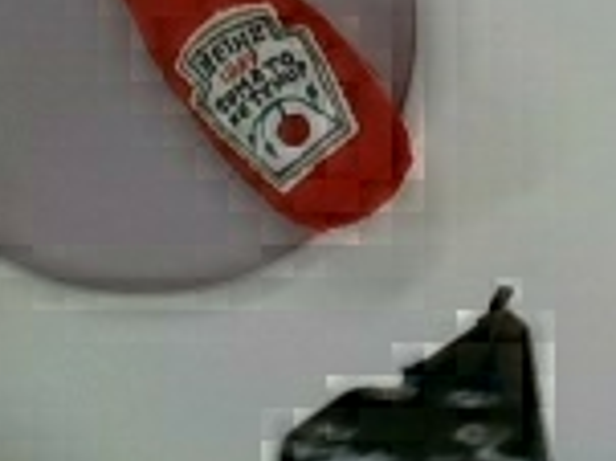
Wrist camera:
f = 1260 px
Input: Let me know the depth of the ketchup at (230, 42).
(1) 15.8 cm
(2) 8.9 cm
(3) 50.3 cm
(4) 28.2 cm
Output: (3)
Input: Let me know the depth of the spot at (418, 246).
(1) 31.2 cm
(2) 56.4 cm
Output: (2)
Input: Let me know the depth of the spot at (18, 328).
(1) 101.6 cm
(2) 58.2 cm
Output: (2)
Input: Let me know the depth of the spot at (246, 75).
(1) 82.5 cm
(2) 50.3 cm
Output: (2)
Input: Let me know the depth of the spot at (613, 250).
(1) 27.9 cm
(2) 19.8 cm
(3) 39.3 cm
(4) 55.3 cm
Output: (4)
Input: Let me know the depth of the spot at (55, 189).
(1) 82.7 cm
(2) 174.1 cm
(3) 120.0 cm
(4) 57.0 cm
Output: (4)
